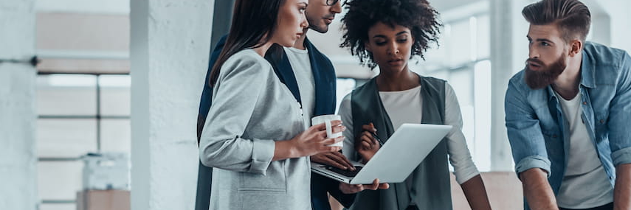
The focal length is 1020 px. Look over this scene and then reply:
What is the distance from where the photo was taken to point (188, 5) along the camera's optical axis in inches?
150

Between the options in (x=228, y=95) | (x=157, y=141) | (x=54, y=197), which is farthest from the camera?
(x=54, y=197)

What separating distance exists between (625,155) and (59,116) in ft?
46.8

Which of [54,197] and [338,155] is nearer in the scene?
[338,155]

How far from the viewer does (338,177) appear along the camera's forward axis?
2.37 metres

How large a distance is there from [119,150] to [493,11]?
6.78m

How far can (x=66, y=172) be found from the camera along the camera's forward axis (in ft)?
53.6

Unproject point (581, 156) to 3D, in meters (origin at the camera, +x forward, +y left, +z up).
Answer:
(2.93, -0.75, -0.15)

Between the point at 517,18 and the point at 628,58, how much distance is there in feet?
31.9

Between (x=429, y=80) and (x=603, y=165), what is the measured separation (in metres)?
0.55

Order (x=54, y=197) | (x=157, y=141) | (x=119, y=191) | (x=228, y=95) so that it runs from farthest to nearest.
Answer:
(x=54, y=197) → (x=119, y=191) → (x=157, y=141) → (x=228, y=95)

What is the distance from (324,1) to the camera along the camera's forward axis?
2596mm

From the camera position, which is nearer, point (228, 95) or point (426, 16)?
point (228, 95)

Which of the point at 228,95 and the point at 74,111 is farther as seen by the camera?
the point at 74,111

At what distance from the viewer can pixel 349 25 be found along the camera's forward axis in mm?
2915

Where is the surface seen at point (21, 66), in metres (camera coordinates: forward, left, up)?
(7.84, 2.28, 0.30)

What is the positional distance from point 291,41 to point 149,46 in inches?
59.9

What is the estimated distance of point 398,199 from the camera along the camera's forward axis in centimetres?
272

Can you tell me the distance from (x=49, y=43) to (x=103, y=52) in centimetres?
200

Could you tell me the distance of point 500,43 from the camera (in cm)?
1262

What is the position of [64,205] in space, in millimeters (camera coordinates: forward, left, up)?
(16222, 4038, -1616)

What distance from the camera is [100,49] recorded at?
51.7 ft

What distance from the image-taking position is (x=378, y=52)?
2.85 metres
